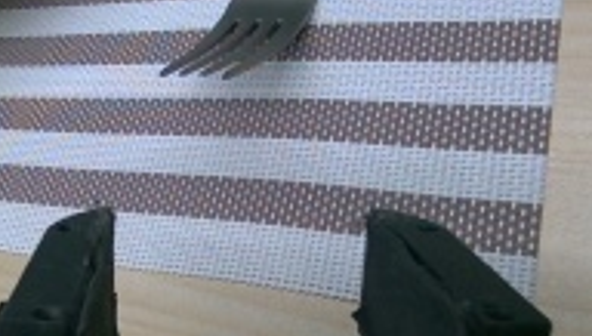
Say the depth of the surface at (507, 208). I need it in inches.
5.7in.

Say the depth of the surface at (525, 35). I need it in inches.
6.5in.

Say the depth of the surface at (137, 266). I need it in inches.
6.2in.

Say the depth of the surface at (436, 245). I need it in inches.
3.5in.

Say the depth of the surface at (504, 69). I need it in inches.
6.3in.

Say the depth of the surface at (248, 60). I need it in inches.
6.9in.

